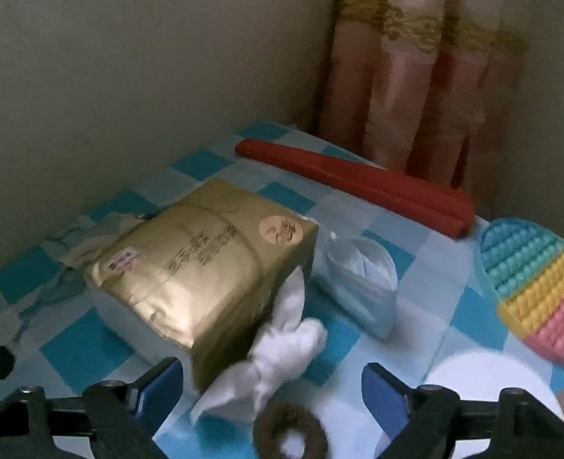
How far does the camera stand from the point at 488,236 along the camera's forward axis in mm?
374

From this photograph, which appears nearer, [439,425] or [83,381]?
[439,425]

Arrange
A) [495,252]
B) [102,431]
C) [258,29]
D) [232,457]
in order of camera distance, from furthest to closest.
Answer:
[258,29] > [495,252] > [232,457] > [102,431]

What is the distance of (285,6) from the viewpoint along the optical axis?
17.99 inches

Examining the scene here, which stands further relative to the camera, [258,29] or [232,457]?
[258,29]

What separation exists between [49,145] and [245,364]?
0.821 feet

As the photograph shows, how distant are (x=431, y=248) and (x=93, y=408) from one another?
351 mm

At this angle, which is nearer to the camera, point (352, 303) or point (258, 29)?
point (352, 303)

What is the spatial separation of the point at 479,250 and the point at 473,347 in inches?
4.58

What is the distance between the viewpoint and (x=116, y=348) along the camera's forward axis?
0.793ft

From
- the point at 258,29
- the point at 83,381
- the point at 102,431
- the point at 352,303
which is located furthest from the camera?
the point at 258,29

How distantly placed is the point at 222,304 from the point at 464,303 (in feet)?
0.73

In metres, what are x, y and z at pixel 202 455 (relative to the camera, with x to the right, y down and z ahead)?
(-0.047, 0.131, 0.193)

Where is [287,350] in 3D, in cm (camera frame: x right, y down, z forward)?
(0.3, 7.0, 21.6)

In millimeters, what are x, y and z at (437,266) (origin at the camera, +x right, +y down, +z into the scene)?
(148, 33, 344)

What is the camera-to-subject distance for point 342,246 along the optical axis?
282 mm

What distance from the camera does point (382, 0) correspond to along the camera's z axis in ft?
1.57

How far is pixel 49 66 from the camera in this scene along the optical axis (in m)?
0.25

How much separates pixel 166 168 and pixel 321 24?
33.9cm

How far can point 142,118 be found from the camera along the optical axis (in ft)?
1.20

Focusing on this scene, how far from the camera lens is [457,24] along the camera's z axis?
452mm

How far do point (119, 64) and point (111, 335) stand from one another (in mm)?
240

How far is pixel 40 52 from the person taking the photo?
9.31 inches
